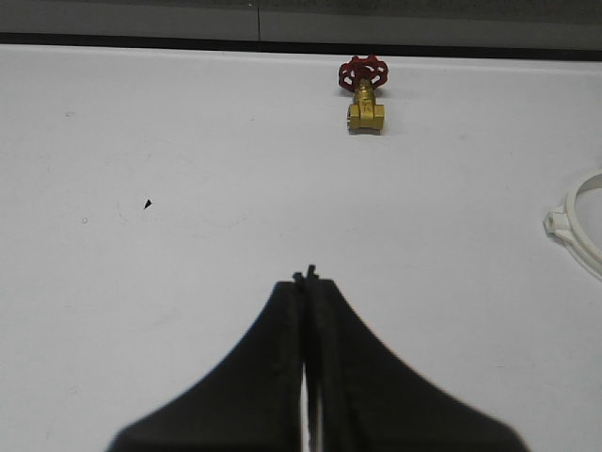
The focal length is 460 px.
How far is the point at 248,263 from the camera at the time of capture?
371 millimetres

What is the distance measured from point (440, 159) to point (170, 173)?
0.844 ft

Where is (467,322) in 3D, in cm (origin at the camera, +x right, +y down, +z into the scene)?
(12.2, 8.7, 34.3)

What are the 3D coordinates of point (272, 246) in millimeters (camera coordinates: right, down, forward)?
(-25, 34, 382)

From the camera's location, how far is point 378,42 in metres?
0.553

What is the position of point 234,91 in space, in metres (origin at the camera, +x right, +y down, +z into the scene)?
(-0.073, -0.124, 0.505)

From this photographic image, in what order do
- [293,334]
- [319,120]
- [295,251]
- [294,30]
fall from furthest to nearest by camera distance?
[294,30] → [319,120] → [295,251] → [293,334]

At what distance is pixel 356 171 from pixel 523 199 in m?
0.152

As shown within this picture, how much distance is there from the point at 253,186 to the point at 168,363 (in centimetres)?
16.8

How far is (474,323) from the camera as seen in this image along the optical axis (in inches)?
13.47

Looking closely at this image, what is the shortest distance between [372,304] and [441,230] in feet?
0.314

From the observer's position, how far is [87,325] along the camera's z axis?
1.100ft

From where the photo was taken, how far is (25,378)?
31.1cm

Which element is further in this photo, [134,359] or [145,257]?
[145,257]

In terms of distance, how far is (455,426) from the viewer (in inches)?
2.45

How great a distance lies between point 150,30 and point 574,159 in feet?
1.574

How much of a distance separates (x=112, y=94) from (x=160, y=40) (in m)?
0.105

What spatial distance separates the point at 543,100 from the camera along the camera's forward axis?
1.660 feet

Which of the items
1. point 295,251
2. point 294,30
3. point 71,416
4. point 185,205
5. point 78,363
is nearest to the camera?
point 71,416

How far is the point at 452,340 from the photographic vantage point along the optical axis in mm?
334

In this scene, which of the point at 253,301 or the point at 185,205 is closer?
the point at 253,301

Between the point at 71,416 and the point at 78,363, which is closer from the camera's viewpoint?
the point at 71,416

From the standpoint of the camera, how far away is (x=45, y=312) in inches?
13.42
